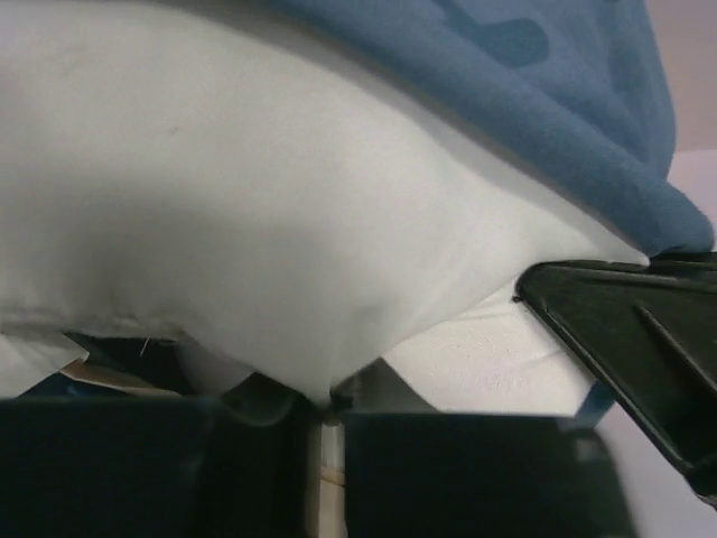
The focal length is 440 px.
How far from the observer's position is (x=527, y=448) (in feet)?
0.105

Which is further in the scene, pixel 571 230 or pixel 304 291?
pixel 571 230

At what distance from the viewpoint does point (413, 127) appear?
0.372 feet

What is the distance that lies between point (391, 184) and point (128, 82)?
6.5 centimetres

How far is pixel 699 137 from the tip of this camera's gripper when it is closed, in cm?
85.7

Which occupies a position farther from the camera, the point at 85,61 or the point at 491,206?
the point at 491,206

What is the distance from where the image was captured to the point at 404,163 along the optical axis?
112 millimetres

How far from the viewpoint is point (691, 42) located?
56.2 centimetres

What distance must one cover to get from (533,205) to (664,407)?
0.249ft

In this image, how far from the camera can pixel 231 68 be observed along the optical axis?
0.102 metres

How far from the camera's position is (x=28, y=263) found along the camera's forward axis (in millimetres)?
91

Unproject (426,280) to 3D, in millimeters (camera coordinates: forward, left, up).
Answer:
(112, -18, -2)

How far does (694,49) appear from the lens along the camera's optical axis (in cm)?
57.2

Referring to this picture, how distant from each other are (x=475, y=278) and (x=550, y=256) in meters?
0.030

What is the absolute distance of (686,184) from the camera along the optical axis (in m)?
0.755

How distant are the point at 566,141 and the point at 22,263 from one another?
13.3 cm

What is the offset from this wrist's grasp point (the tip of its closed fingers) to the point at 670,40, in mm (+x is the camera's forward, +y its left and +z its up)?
(420, -417, 320)

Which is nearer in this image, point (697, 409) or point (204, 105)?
point (204, 105)

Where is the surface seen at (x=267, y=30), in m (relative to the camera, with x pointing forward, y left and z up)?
(0.104, 0.022, 0.058)

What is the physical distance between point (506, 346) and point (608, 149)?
0.206ft

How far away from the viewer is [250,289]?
3.93 inches

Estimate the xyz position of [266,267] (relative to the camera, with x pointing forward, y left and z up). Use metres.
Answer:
(0.101, 0.021, 0.001)

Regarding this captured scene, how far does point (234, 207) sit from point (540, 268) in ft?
0.299

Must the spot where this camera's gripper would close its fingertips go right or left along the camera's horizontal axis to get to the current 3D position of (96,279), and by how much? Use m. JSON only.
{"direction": "left", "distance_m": 0.051}

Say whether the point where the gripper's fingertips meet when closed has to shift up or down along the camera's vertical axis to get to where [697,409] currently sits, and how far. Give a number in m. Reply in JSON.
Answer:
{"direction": "down", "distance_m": 0.025}
